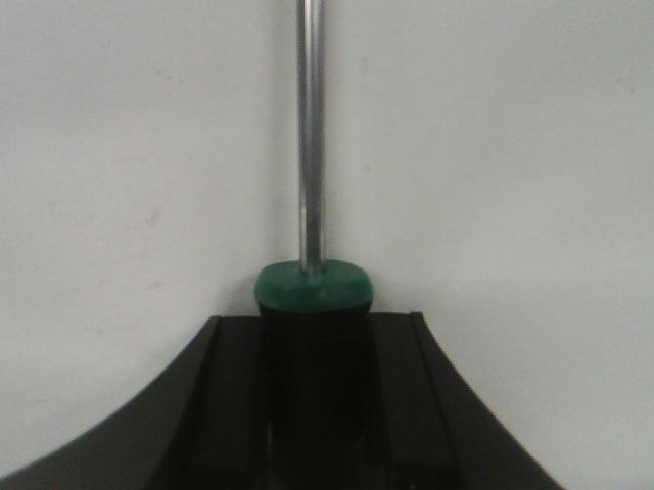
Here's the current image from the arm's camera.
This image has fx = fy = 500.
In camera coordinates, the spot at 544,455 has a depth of 0.14 meters.
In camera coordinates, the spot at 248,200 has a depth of 0.12 meters.
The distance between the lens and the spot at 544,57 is 0.12 meters.
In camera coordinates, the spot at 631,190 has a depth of 0.13 meters.
